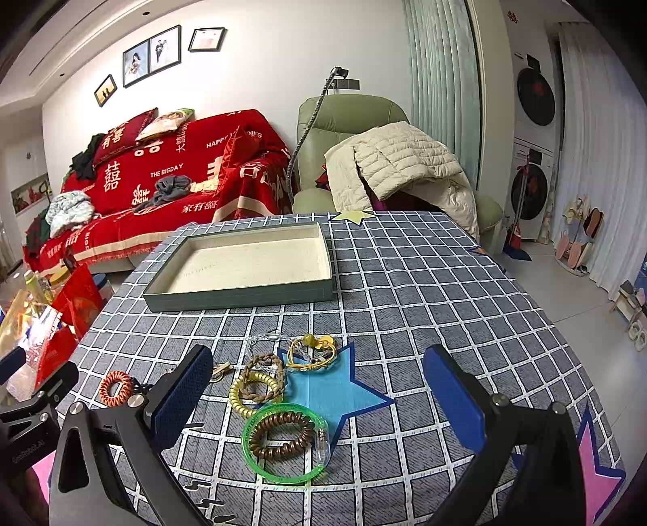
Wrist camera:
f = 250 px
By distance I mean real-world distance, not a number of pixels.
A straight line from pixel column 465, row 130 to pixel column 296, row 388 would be 1464 millimeters long.
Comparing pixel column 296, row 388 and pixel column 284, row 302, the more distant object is pixel column 284, row 302.
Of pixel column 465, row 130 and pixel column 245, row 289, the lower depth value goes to pixel column 245, row 289.
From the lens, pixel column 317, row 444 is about 165 millimeters away.
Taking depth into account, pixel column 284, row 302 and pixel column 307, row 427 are 186 millimeters apart.
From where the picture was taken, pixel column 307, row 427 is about 176 millimeters away.
